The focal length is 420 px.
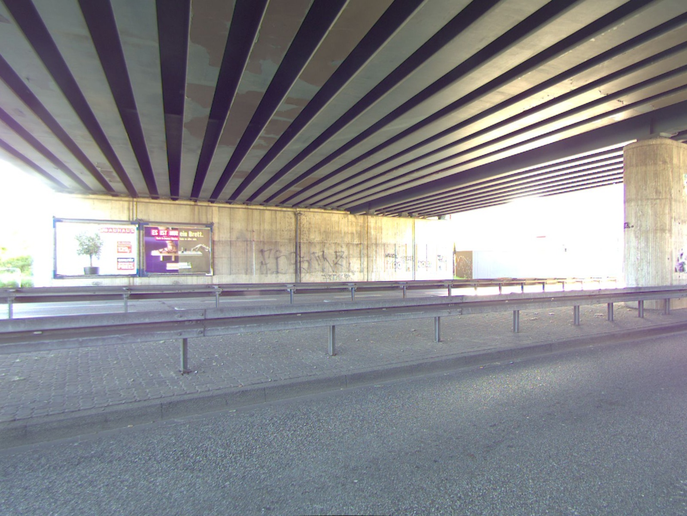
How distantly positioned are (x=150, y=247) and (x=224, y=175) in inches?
218

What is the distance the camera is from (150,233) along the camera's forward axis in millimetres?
23208

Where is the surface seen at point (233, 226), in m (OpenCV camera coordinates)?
(-6.63, -1.80, 25.57)

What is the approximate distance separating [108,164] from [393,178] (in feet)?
39.5

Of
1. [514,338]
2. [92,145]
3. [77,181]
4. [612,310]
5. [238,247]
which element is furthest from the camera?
[238,247]

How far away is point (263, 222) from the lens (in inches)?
1045

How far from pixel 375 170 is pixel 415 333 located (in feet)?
39.2

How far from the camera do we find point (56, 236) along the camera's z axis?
21.1m

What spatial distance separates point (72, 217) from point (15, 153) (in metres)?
5.38

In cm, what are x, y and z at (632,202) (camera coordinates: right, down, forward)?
(846, -156, 1234)

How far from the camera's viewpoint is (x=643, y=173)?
12.1 m

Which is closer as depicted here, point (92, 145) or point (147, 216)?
point (92, 145)

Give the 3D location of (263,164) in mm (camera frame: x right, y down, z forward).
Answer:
(-3184, -3570, 16823)

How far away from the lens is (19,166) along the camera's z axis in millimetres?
17033

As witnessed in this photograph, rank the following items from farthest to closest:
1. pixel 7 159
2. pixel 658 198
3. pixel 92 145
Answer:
pixel 7 159 → pixel 92 145 → pixel 658 198

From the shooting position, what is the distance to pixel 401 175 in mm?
19304

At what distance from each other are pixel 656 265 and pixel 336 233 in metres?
19.6

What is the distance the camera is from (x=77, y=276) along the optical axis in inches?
849

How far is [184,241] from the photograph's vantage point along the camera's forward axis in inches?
949

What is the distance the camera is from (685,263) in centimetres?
1270

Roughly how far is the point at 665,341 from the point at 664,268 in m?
5.56

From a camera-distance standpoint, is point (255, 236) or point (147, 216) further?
point (255, 236)

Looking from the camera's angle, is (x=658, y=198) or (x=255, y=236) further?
(x=255, y=236)
